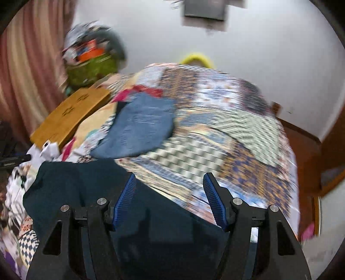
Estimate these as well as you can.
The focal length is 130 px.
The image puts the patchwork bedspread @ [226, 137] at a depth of 13 in.
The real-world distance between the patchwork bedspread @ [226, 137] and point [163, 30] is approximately 52 in.
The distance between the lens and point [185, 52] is 44 in.
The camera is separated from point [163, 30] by 39 in.
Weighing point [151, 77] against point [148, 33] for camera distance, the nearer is point [151, 77].
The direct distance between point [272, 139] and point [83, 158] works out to 25 in.
